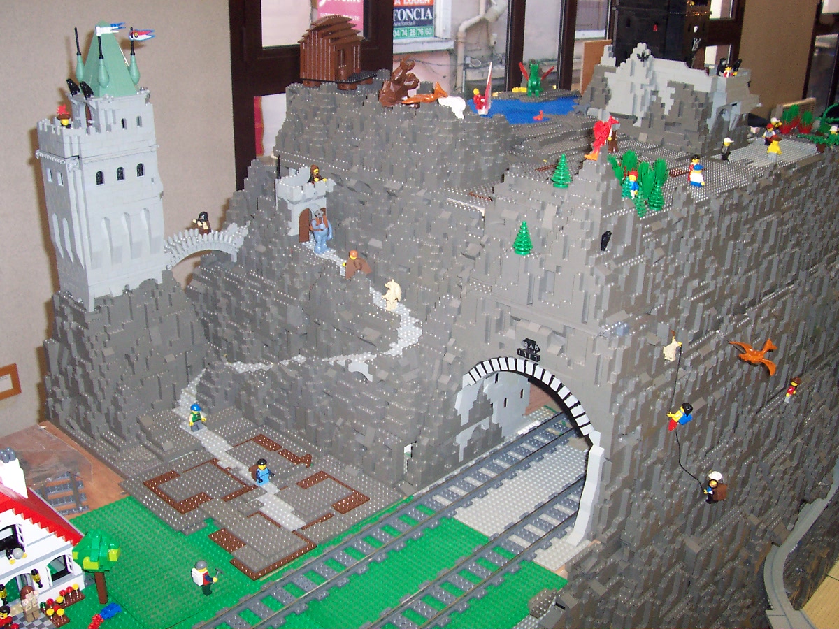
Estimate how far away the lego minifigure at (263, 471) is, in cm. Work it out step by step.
Edge pixels: (256, 462), (268, 482)
Real size: about 3.1 cm
Size in the image = sqrt((268 - 256)^2 + (482 - 462)^2) = 23 px
Focal length: about 900 px
Distance = focal length * real size / size in the image = 900 * 3.1 / 23 = 121.3 cm
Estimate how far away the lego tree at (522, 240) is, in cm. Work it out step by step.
Edge pixels: (526, 221), (516, 253)
Real size: about 4.2 cm
Size in the image = sqrt((526 - 516)^2 + (253 - 221)^2) = 34 px
Distance = focal length * real size / size in the image = 900 * 4.2 / 34 = 111.2 cm
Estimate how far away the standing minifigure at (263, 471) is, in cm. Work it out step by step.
Edge pixels: (256, 463), (268, 482)
Real size: about 3.1 cm
Size in the image = sqrt((268 - 256)^2 + (482 - 463)^2) = 22 px
Distance = focal length * real size / size in the image = 900 * 3.1 / 22 = 126.8 cm
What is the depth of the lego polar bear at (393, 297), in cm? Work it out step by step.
Edge pixels: (395, 281), (387, 310)
Real size: about 4.3 cm
Size in the image = sqrt((395 - 387)^2 + (310 - 281)^2) = 30 px
Distance = focal length * real size / size in the image = 900 * 4.3 / 30 = 129.0 cm
